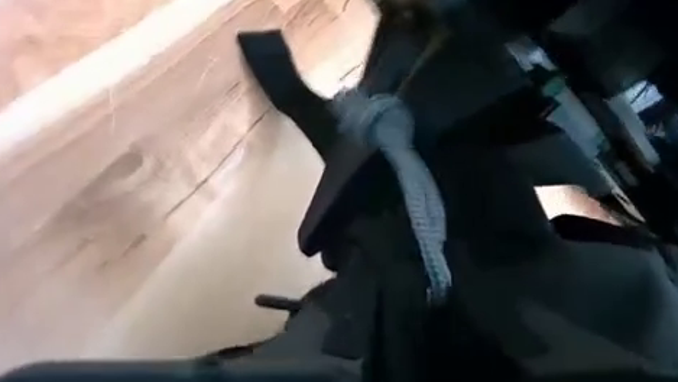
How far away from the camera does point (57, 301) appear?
0.577ft

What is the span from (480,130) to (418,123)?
1.7 centimetres

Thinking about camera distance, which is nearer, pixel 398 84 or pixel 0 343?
pixel 398 84

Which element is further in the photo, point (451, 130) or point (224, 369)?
point (451, 130)

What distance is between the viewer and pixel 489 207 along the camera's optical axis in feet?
0.410

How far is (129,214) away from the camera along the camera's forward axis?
20.2cm

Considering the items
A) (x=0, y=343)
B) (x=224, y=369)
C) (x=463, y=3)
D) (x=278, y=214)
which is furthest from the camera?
(x=278, y=214)

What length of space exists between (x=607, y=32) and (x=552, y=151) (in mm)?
31

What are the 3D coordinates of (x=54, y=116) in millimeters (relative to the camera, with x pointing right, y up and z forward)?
(-120, 31, 201)

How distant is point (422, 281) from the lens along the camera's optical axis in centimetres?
9.4

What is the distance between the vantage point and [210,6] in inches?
10.70

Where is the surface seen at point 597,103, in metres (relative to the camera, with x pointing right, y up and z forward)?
(0.069, 0.023, 0.121)

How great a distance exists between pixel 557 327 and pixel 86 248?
17.9 centimetres

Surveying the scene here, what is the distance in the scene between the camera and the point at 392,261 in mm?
100

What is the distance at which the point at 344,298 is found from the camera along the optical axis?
0.075 meters

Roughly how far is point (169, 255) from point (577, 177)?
0.162m

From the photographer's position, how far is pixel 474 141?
0.123 meters

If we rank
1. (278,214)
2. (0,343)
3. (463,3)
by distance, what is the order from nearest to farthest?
(463,3) < (0,343) < (278,214)

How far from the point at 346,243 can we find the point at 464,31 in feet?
0.212

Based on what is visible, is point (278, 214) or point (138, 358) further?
point (278, 214)

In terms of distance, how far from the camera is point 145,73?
23.2 centimetres

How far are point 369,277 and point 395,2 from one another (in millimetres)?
71

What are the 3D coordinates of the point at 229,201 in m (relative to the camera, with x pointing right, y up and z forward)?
(-0.053, -0.005, 0.230)
